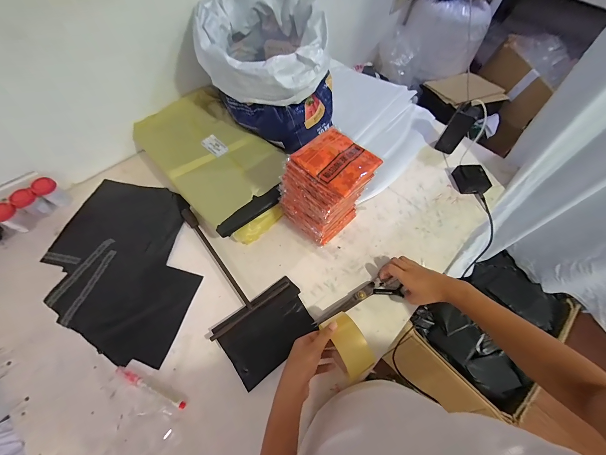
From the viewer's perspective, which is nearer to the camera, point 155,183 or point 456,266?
point 155,183

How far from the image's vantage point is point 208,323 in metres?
0.51

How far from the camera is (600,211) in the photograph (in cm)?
79.5

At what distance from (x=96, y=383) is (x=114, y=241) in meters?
0.28

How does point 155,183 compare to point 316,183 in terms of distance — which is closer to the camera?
point 316,183

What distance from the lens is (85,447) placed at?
410 millimetres

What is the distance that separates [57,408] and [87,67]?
699mm

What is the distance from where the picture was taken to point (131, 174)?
2.260 ft

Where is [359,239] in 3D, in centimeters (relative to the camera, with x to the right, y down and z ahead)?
(13.9, 3.0, 62.4)

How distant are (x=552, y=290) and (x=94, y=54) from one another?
5.318ft

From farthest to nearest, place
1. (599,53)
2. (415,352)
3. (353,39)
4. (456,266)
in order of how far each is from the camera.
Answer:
(353,39) → (456,266) → (415,352) → (599,53)

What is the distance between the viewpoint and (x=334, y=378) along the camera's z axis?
1.584ft

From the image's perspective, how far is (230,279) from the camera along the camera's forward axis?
1.796 feet

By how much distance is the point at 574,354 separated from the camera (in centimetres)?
34.4

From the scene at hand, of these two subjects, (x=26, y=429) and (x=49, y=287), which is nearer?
(x=26, y=429)

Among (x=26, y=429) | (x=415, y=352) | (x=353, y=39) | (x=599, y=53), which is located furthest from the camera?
(x=353, y=39)

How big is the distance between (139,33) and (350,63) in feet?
3.54

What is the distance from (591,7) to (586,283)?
4.567 ft

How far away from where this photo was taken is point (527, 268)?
1.00 metres

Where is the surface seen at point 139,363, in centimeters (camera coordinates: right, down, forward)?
(-30.6, 25.4, 47.8)

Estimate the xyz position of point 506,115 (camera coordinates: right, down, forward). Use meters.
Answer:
(0.963, -0.527, 1.207)

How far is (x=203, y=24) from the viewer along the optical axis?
0.56 metres

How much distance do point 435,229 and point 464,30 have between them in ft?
3.13
